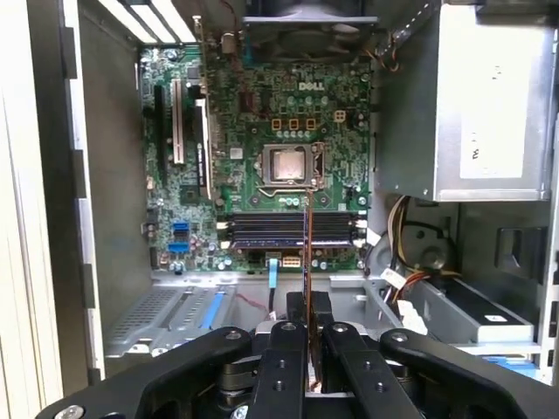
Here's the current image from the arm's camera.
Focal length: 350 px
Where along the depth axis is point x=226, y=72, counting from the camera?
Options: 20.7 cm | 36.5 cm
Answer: 36.5 cm
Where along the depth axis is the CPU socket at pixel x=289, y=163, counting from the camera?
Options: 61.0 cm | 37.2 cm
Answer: 37.2 cm
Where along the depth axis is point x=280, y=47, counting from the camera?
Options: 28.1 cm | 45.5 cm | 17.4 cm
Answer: 28.1 cm
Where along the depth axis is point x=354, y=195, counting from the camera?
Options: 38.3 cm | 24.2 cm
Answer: 38.3 cm
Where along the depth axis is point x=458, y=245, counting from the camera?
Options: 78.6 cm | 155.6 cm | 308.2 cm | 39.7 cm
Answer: 39.7 cm
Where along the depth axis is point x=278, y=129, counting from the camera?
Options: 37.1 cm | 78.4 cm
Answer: 37.1 cm
